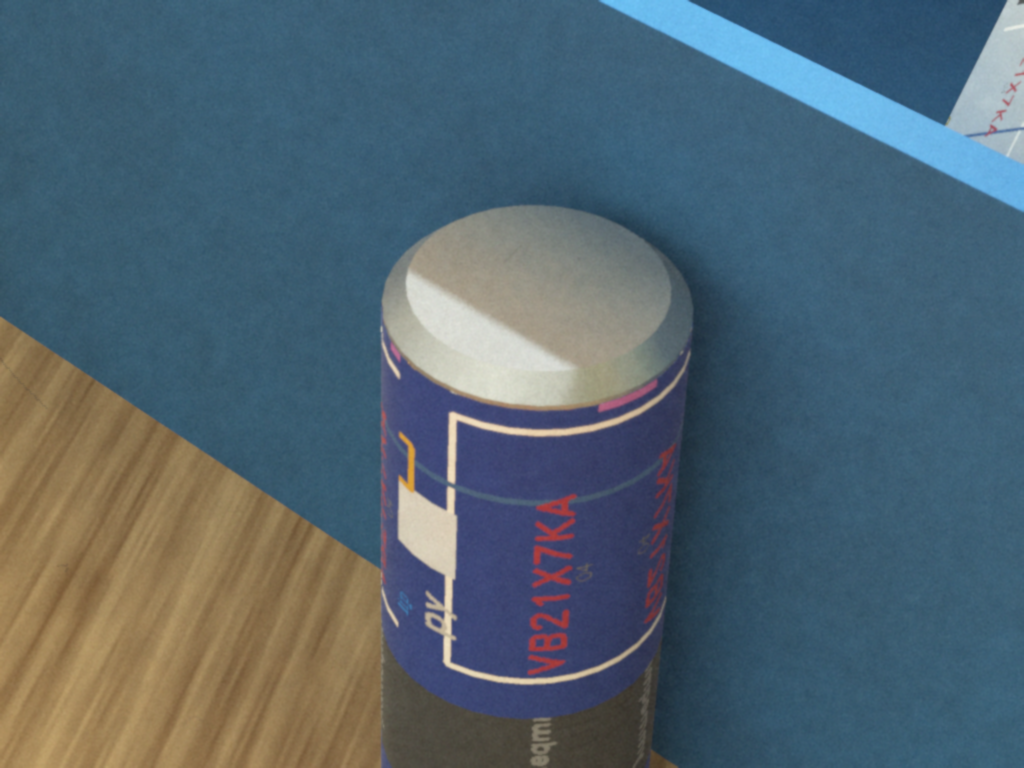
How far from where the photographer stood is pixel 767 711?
0.526 metres

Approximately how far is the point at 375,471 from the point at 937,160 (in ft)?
0.611

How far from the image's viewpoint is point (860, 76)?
0.743m

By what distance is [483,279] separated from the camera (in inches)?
18.10

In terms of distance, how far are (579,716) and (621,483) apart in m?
0.056

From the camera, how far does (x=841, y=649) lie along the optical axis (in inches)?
19.72

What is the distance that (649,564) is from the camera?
48.0cm

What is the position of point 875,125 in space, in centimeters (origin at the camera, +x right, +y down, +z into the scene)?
(5.8, -4.2, 43.5)

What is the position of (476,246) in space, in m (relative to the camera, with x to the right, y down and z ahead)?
(-0.006, -0.024, 0.467)

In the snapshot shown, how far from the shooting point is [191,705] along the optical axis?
56.4cm

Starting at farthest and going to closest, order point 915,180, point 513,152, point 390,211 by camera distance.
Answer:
point 390,211
point 513,152
point 915,180

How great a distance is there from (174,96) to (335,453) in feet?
0.278

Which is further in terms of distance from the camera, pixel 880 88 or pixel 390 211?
pixel 880 88

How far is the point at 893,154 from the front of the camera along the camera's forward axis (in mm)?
432

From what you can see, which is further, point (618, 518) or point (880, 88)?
point (880, 88)

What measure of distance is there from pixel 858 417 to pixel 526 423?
62 mm

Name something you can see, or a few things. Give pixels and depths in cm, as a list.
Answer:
- can [527,490]: 45.4 cm

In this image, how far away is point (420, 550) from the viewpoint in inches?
18.67
